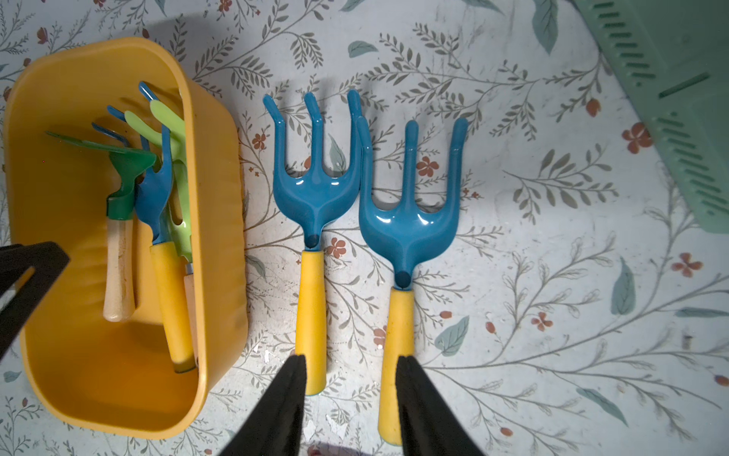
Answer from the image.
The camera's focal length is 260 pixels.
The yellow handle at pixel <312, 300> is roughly 2.3cm across.
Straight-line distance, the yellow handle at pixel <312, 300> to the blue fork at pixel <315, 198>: 7.4cm.
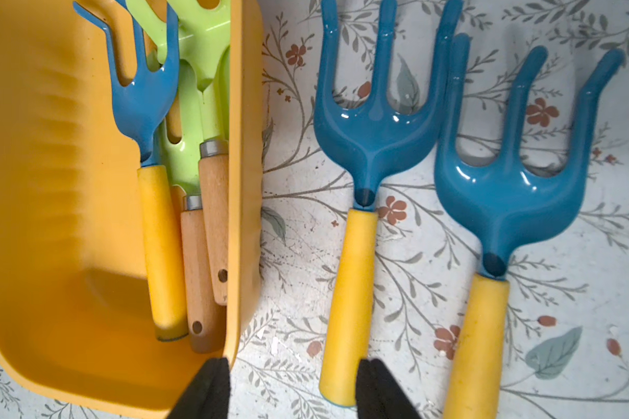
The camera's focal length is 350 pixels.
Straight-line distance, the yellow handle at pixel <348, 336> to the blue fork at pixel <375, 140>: 10.4cm.
